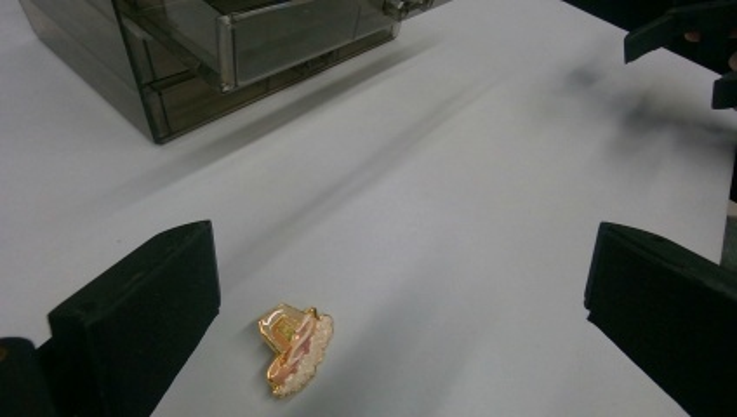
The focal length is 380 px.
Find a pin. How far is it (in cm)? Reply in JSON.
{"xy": [296, 330], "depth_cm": 16.1}
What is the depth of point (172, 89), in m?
0.198
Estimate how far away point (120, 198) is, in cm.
19.0
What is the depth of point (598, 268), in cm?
8.2
